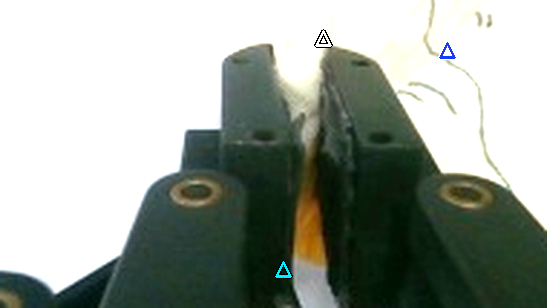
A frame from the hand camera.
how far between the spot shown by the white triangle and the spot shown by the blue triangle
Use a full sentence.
The straight-line distance between the spot shown by the white triangle and the spot shown by the blue triangle is 3.4 centimetres.
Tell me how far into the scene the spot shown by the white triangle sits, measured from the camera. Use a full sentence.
Relative to the camera, the spot shown by the white triangle sits at a depth of 11.5 centimetres.
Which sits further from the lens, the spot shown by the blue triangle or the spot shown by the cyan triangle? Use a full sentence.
Of the pair the spot shown by the cyan triangle and the spot shown by the blue triangle, the one farther out is the spot shown by the blue triangle.
